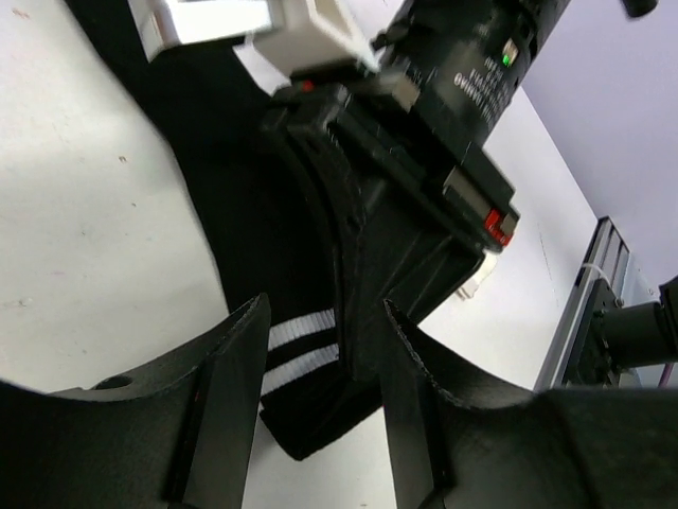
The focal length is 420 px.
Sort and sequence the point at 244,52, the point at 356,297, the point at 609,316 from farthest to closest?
1. the point at 609,316
2. the point at 244,52
3. the point at 356,297

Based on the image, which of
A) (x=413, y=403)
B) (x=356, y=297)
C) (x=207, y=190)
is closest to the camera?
(x=413, y=403)

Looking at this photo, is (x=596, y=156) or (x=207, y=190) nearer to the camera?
(x=207, y=190)

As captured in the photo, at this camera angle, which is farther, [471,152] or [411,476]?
[471,152]

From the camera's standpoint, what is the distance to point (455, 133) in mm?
143

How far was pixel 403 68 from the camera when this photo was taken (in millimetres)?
127

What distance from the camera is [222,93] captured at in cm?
23.4

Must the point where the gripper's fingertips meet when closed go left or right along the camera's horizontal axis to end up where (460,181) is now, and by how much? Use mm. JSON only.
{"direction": "right", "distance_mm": 51}

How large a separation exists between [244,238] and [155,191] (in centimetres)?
4.7

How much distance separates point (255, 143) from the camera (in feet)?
0.773

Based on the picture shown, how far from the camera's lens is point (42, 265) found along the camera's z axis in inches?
6.13

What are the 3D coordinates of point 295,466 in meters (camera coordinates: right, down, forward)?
(-0.020, 0.097, 0.192)

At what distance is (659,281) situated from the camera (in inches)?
26.04

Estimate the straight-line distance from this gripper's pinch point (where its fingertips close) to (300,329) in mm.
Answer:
69

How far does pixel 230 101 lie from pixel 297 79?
0.094 meters

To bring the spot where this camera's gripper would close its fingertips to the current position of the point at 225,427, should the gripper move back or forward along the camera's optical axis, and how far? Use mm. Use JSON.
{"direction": "back", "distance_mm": 55}

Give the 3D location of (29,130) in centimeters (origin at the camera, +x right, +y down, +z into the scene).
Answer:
(-12.7, -5.2, 16.9)

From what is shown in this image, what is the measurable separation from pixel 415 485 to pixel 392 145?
0.348ft

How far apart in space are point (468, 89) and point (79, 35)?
183 mm

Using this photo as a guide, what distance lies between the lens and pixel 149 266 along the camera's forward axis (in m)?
0.181

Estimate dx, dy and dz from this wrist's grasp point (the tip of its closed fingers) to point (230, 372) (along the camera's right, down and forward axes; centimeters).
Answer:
(-1.9, 1.0, -5.2)

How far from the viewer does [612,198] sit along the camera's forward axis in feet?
2.116

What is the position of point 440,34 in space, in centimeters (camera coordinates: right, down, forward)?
(3.8, -8.3, 15.3)

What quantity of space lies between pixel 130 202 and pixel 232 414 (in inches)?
4.92

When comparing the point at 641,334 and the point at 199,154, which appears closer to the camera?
the point at 199,154

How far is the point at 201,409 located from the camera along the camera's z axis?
79 mm

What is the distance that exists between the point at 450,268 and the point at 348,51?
0.102 meters
